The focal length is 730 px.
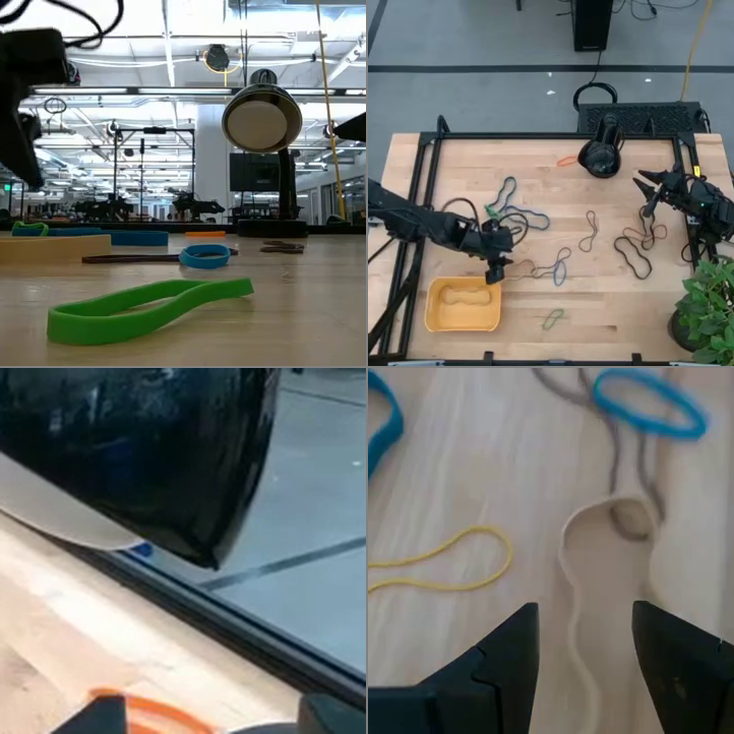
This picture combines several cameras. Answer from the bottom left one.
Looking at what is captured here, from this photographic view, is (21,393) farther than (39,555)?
No

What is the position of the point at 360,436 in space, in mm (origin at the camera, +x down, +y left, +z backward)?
(-707, -1096, -4659)

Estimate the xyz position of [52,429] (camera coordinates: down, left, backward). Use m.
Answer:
(-0.027, 0.029, -0.161)

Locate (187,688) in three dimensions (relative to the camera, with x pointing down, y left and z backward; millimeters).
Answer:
(79, -2, -415)

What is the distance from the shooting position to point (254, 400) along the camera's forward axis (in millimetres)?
183

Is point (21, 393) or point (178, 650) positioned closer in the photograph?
point (21, 393)

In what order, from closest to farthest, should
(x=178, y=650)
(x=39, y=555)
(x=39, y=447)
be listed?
(x=39, y=447)
(x=178, y=650)
(x=39, y=555)

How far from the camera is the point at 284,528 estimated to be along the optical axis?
10.235ft

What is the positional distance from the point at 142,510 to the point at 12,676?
27.6 cm

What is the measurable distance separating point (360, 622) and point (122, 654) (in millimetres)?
1967

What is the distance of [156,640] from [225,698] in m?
0.076

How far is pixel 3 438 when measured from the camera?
0.157m

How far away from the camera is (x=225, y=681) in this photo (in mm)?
425

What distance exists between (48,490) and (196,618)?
33.0cm

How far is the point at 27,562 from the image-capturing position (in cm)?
57.7

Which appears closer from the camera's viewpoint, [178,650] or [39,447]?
[39,447]

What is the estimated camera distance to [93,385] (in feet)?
0.545

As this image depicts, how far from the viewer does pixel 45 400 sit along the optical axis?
162 millimetres

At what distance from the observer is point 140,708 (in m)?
0.392

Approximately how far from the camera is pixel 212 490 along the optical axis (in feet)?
0.584

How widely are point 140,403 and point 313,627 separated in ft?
7.076

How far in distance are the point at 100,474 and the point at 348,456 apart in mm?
4239

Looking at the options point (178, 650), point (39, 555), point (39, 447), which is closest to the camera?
point (39, 447)
